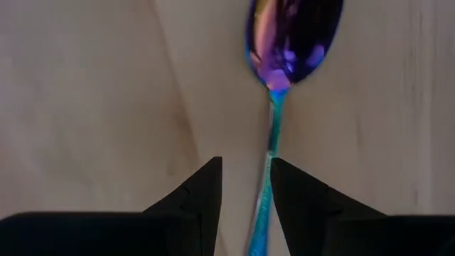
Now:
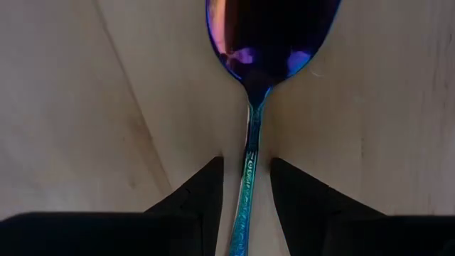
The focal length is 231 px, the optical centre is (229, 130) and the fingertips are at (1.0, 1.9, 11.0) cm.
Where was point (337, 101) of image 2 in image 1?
[337, 103]
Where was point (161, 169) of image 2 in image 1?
[197, 162]
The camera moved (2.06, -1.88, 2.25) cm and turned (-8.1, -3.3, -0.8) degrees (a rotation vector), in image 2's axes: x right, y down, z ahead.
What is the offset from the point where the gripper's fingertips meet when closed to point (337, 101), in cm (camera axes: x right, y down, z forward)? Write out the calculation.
In image 1: (337, 103)
Lens distortion: small
With the camera's turn undone = (337, 103) rotated by (8.1, 3.3, 0.8) degrees = (358, 69)
Disparity in y = 69 − 101 = -32 px
Pixels from centre = 69 − 130 = -61 px
Depth = (focal length × move down − pixels from centre × move ahead) / disparity = (231 × (-1.88) − (-61) × 2.25) / (-32) = (-434.28 − (-137.25)) / (-32) = -297.03 / (-32) = 9.3 cm
Right of the camera = (x − centre x) × depth / focal length = (337 − 229) × 9.3 / 231 = 4.3 cm
Down from the camera = (y − centre y) × depth / focal length = (101 − 130) × 9.3 / 231 = -1.2 cm
From the fingertips = (right, down, depth) − fingertips = (4.3, -1.2, 9.3) − (1.0, 1.9, 11.0) = (3.3, -3.1, -1.7) cm
Between the fingers? no
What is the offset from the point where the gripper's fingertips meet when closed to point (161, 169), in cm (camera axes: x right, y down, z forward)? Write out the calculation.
In image 1: (197, 162)
Lens distortion: small
With the camera's turn undone = (197, 162) rotated by (8.1, 3.3, 0.8) degrees = (211, 129)
Disparity in x = 211 − 161 = 50 px
Pixels from centre = 211 − 229 = -18 px
Depth = (focal length × move right − pixels from centre × move ahead) / disparity = (231 × 2.06 − (-18) × 2.25) / 50 = (475.86 − (-40.5)) / 50 = 516.36 / 50 = 10.3 cm
Right of the camera = (x − centre x) × depth / focal length = (161 − 229) × 10.3 / 231 = -3.0 cm
Down from the camera = (y − centre y) × depth / focal length = (169 − 130) × 10.3 / 231 = 1.7 cm
From the fingertips = (right, down, depth) − fingertips = (-3.0, 1.7, 10.3) − (1.0, 1.9, 11.0) = (-4.0, -0.2, -0.7) cm
Between the fingers? maybe
